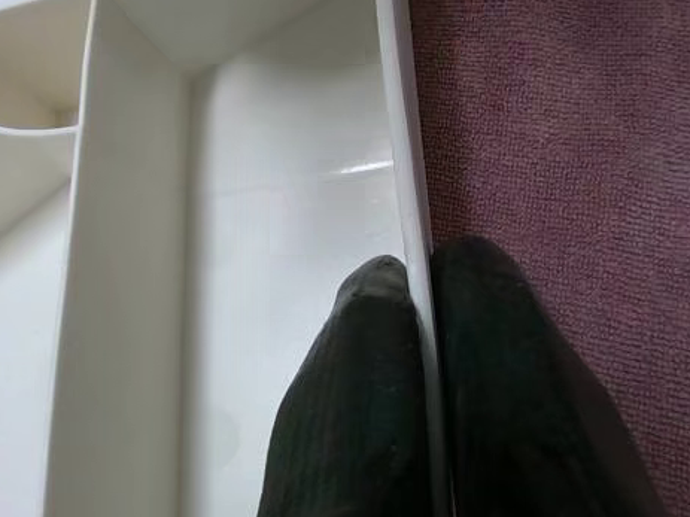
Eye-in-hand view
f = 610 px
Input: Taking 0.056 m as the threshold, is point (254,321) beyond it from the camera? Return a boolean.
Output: true
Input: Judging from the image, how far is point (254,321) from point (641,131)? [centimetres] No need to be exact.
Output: Roughly 9 cm.
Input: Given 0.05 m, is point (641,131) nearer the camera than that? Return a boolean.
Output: false
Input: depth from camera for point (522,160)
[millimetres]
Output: That's 121 mm.
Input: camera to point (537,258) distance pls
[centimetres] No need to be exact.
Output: 12 cm, roughly.
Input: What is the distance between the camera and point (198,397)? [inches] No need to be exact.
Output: Looks like 5 in.
